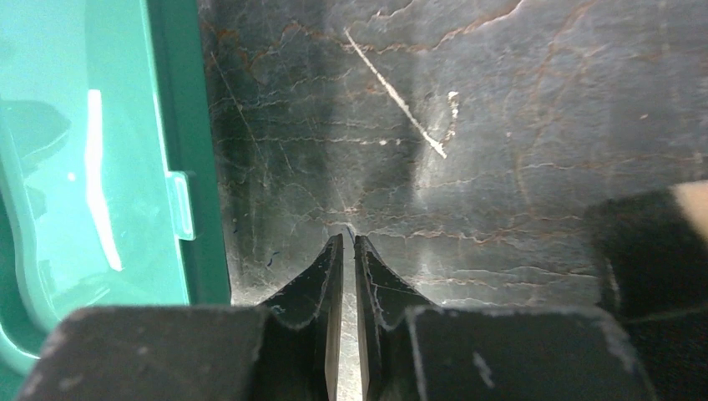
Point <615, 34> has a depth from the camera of 4.2 inches.
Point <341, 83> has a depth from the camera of 6.3 inches.
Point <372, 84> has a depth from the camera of 6.0 inches.
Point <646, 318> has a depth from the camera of 4.5 inches.
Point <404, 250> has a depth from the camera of 6.4 inches.
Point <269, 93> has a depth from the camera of 7.2 inches.
